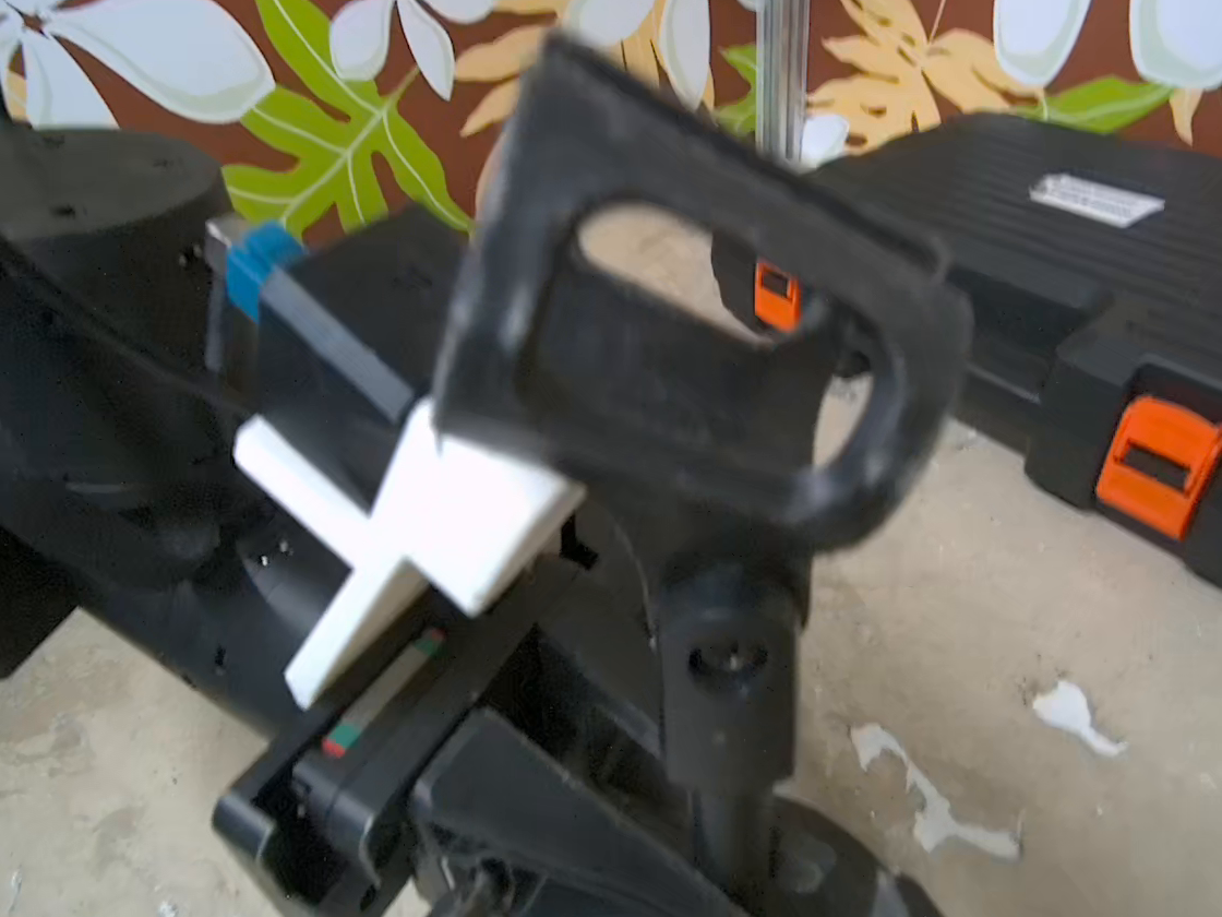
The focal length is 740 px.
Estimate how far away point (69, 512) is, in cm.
15.5
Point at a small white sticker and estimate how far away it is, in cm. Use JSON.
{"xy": [1094, 200], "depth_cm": 42.0}
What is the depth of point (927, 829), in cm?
24.2
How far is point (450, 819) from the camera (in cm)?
13.4
